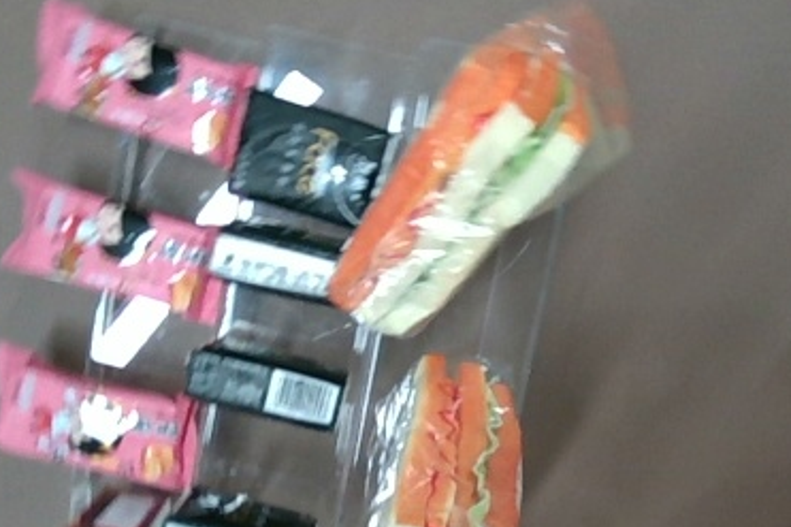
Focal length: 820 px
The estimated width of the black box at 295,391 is 0.025 m.
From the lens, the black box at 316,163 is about 0.394 m away.
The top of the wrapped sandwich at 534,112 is 0.260 m above the work surface.
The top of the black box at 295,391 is 0.146 m above the work surface.
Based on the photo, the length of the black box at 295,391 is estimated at 0.072 m.
